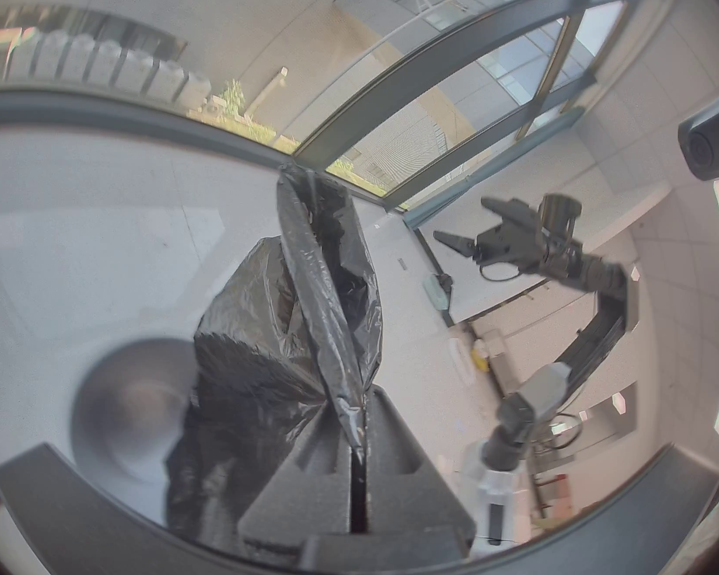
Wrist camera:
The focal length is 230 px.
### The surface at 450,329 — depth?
2.32 meters

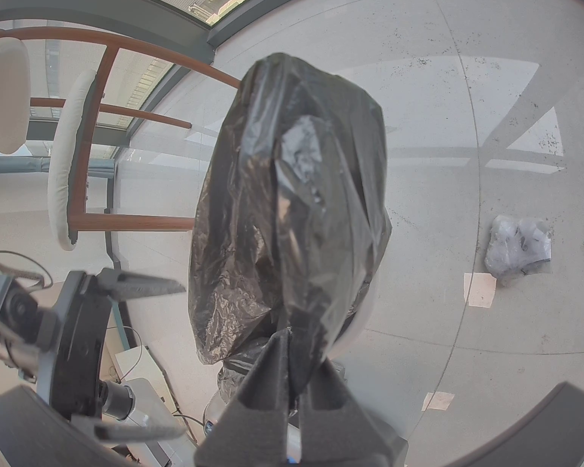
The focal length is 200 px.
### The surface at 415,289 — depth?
0.31 meters

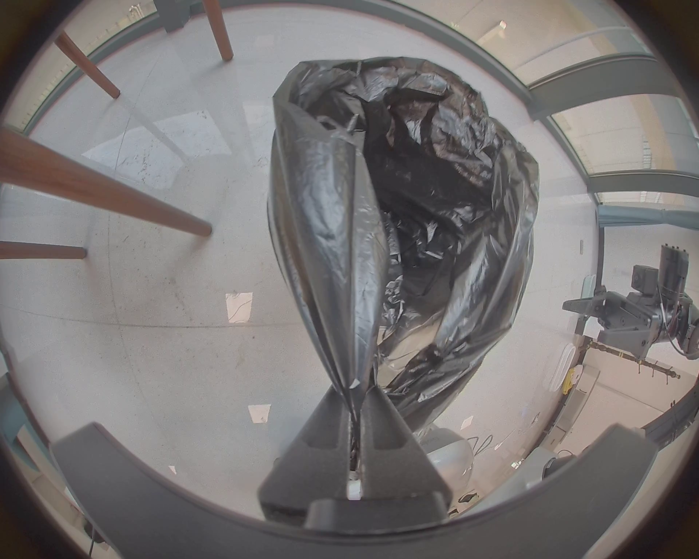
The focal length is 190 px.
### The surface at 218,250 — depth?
0.31 meters

